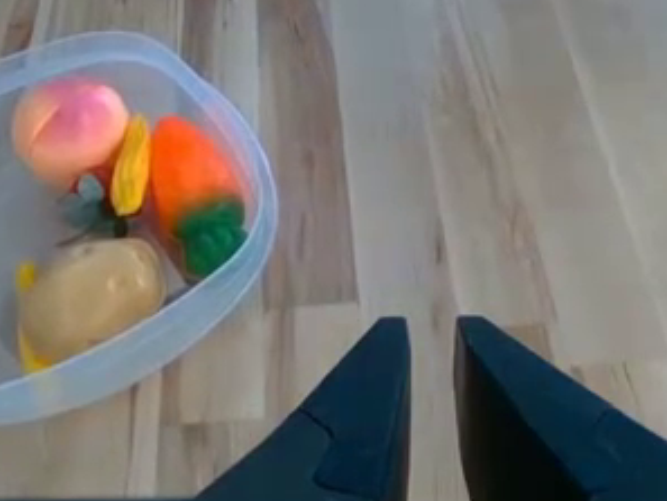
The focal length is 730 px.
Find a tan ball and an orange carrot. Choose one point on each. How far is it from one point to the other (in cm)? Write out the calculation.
Tan ball: pixel (95, 293), depth: about 28.4 cm
Orange carrot: pixel (185, 174), depth: about 32.4 cm
Gap across the image: about 5.5 cm
Depth gap = 32.4 - 28.4 = 4.0 cm
Straight-line distance = sqrt(gap across the image^2 + depth gap^2) = sqrt(5.5^2 + 4.0^2) = 6.8 cm
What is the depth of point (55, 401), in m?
0.285
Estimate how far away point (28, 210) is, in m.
0.352
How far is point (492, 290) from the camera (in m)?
0.335
